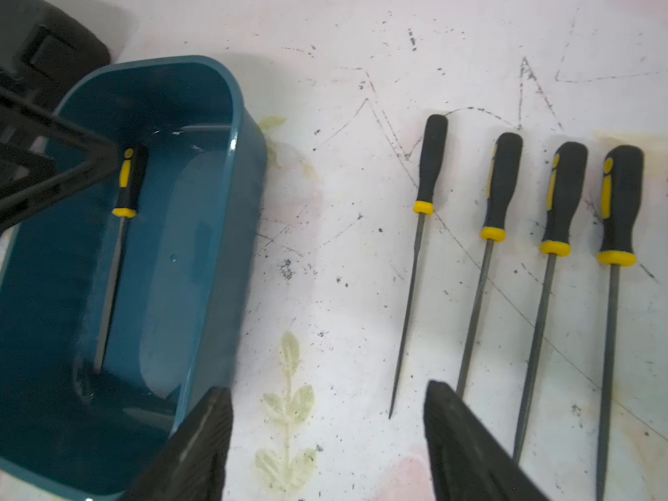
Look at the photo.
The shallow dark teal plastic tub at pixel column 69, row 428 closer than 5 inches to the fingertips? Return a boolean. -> false
